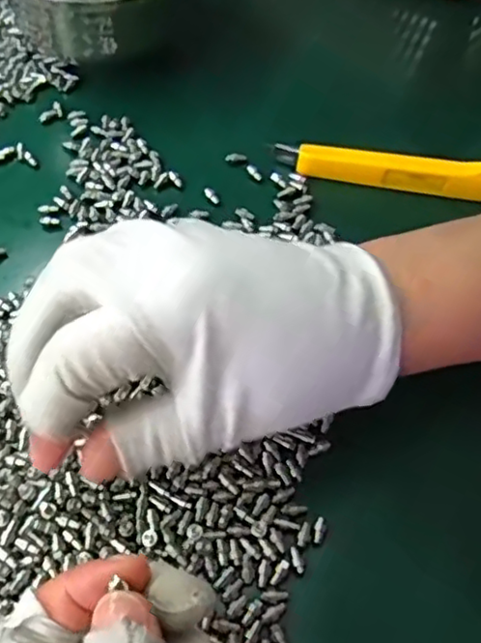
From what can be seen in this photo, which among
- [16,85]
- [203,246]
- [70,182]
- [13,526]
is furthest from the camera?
[16,85]

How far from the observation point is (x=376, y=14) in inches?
17.67

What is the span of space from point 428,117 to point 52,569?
363 millimetres

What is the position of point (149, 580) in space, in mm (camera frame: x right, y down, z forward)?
(-27, 75, 181)

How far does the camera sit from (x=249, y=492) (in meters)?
0.250

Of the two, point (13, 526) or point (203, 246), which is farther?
point (13, 526)

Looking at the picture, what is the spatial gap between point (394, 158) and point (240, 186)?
7.9 cm

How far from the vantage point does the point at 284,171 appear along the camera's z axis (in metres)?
0.359

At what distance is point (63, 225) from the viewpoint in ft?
1.060

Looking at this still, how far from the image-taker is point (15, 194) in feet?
1.095

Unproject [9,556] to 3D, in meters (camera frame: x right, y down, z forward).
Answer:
(-0.085, 0.086, 0.223)

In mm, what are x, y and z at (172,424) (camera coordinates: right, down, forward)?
(-22, 33, 197)

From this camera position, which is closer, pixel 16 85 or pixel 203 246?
pixel 203 246

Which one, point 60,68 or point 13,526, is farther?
point 60,68

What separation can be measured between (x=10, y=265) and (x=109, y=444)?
0.501 feet

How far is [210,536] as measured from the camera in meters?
0.240

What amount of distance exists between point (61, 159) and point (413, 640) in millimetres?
284

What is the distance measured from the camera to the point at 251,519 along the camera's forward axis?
0.809 feet

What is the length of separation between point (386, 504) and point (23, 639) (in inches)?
5.86

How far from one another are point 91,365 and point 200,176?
7.50 inches

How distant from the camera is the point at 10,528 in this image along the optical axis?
0.227 m

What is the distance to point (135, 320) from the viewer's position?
18.2 cm

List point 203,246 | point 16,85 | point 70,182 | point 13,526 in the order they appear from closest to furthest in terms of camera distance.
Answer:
point 203,246 < point 13,526 < point 70,182 < point 16,85
